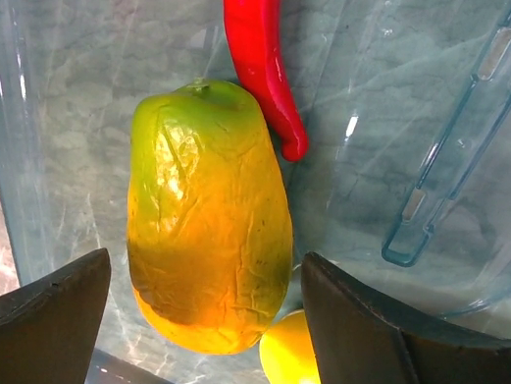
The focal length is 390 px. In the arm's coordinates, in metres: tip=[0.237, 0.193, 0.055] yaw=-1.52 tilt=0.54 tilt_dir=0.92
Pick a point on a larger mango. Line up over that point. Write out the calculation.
Larger mango: pixel (210, 231)
Spot straight below the gripper: (202, 259)
Gap right in the image ≈ 0.011 m
Gap up in the image ≈ 0.025 m
Image right, in the arm's axes = (cos(yaw), sin(yaw)) = (cos(-1.52), sin(-1.52)) = (0.051, -0.999)
Image up, in the arm's axes = (-sin(yaw), cos(yaw)) = (0.999, 0.051)
Move = gap right · image right + gap up · image up = 0.011 · (0.051, -0.999) + 0.025 · (0.999, 0.051) = (0.026, -0.010) m
Target = tip + move = (0.237, 0.193) + (0.026, -0.010) = (0.263, 0.183) m
Distance to move = √(0.026² + (-0.010)²) = 0.028 m
Already lined up (within 0.02 m)? 0.028 ≥ 0.02, so no
